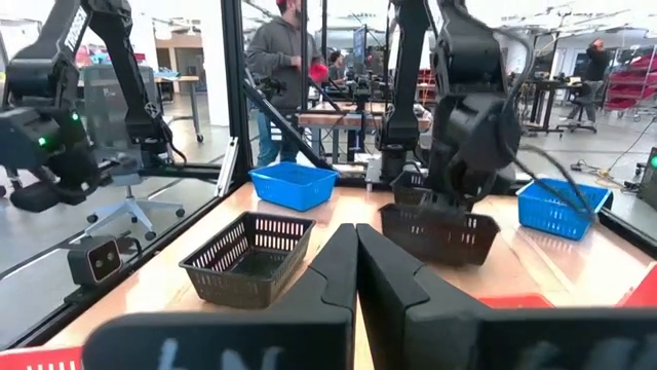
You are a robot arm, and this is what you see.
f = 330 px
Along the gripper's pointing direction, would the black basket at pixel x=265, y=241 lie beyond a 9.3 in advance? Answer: Yes.
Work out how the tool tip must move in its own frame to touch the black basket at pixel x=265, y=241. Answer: Shift 10.9 cm to the left, 20.4 cm down and 35.2 cm forward.
